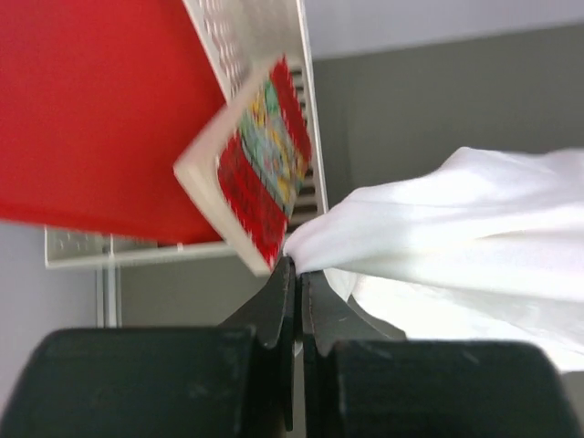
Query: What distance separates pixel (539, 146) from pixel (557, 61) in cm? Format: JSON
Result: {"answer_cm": 11.6}
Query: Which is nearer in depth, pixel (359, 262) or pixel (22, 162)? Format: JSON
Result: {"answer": "pixel (359, 262)"}
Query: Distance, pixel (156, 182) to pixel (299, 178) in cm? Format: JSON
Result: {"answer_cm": 16.3}
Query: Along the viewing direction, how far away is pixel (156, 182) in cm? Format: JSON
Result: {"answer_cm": 31.7}
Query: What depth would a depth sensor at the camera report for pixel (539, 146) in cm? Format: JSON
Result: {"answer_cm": 44.0}
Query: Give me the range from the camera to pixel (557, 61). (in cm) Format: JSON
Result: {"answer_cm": 45.1}
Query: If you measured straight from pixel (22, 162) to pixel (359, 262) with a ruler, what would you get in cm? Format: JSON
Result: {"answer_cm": 20.5}
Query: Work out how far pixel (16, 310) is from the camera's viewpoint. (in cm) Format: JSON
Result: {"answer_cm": 39.5}
